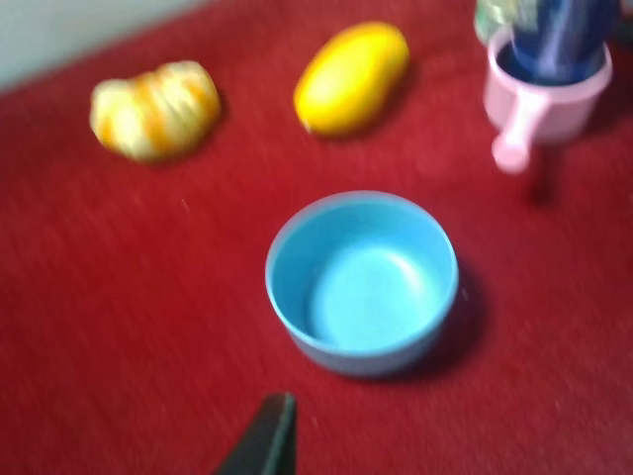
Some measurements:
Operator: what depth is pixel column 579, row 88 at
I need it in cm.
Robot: That's 41.8 centimetres.
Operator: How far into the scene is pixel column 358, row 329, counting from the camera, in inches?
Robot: About 15.0 inches from the camera.
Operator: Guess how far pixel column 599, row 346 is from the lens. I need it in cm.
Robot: 36.1 centimetres.
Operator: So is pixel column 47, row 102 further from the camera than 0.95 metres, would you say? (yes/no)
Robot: no
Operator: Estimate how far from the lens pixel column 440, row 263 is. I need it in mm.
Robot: Pixel column 440, row 263 sits about 372 millimetres away.
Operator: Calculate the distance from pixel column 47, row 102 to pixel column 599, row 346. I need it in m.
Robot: About 0.504 metres, straight-line.
